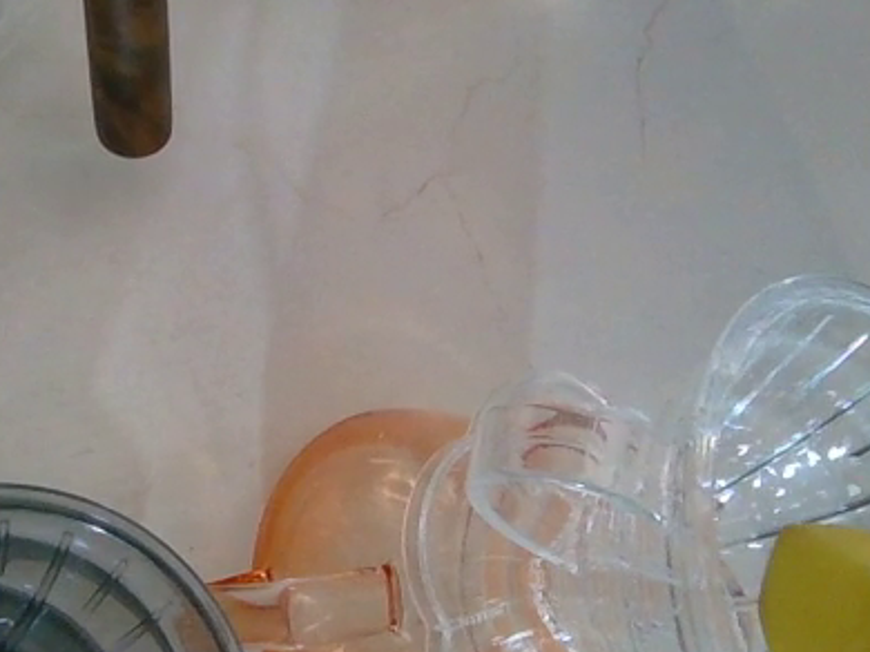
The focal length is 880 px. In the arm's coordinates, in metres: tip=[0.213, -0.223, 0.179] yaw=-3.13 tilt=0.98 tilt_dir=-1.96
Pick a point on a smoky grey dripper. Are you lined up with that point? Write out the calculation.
Smoky grey dripper: pixel (43, 646)
Where the gripper would land if it went straight down: (72, 603)
Error right in the picture ≈ 0.000 m
Error up in the picture ≈ -0.008 m
Picture right, in the arm's axes = (cos(yaw), sin(yaw)) = (cos(-3.13), sin(-3.13)) = (-1.000, -0.012)
Picture up, in the arm's axes = (-sin(yaw), cos(yaw)) = (0.012, -1.000)
Move = error right × picture right + error up × picture up = 0.000 × (-1.000, -0.012) + (-0.008) × (0.012, -1.000) = (0.000, 0.008) m
New position = tip + move = (0.213, -0.223) + (0.000, 0.008) = (0.213, -0.215) m
Distance to move = √(0.000² + 0.008²) = 0.008 m
Lined up (within 0.02 m)? 0.008 < 0.02, so yes
